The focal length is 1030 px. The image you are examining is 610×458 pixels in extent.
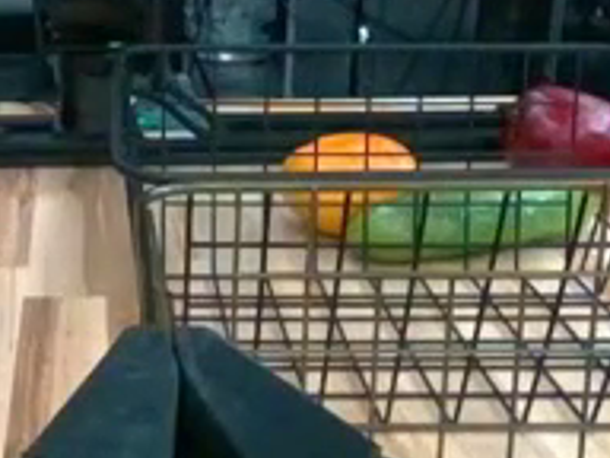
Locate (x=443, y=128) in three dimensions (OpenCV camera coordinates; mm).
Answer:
(104, -81, 866)

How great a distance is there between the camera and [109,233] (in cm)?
63.5

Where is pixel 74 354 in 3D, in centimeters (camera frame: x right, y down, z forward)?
(-11.3, 6.1, 49.3)

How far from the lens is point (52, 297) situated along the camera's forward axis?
1.794 feet

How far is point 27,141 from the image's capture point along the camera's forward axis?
0.747 metres

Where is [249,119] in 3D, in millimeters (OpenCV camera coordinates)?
(-49, -89, 847)

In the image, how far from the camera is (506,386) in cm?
50.2

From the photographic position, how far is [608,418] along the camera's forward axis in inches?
19.15

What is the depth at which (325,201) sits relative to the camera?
2.125 feet

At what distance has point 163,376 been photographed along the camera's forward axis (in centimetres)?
9.1

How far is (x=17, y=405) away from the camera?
1.461 ft

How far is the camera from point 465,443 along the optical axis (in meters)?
0.454
